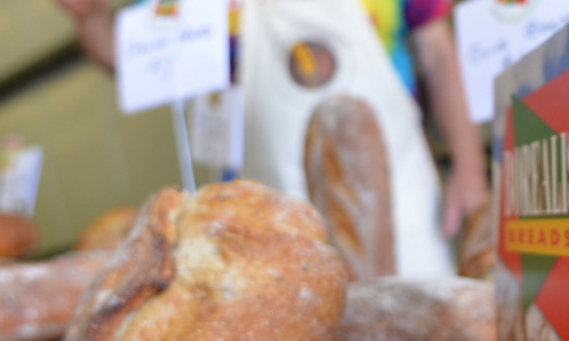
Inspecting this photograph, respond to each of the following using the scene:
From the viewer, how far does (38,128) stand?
5598mm

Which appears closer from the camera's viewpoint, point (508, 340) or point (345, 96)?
point (508, 340)

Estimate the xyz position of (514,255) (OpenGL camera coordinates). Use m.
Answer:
(0.22, -0.08, -0.63)

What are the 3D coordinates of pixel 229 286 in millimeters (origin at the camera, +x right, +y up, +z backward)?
(-46, -102, -632)

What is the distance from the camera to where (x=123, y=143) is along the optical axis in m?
4.65

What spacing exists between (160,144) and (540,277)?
3.87 metres

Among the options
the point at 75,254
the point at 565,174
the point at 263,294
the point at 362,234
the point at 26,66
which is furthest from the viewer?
the point at 26,66

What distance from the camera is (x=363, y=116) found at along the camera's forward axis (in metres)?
1.14

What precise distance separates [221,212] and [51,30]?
16.6 ft

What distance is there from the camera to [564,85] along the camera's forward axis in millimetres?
494

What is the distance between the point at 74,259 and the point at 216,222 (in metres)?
0.59

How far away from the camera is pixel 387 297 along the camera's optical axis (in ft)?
2.68

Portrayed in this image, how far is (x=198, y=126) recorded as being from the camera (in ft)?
4.79

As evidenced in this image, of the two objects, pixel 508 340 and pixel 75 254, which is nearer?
pixel 508 340

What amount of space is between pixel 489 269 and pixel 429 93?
1.10 metres

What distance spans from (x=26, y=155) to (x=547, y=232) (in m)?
2.62

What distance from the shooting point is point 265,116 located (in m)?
1.96

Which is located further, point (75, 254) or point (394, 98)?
point (394, 98)

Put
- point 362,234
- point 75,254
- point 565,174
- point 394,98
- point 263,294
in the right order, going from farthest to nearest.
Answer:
point 394,98 > point 75,254 > point 362,234 > point 263,294 > point 565,174

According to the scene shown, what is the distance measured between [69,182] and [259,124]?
11.7 feet

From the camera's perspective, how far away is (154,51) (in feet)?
4.11

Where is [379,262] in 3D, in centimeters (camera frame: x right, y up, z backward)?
(15, -14, -107)

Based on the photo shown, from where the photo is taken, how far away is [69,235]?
17.7 feet
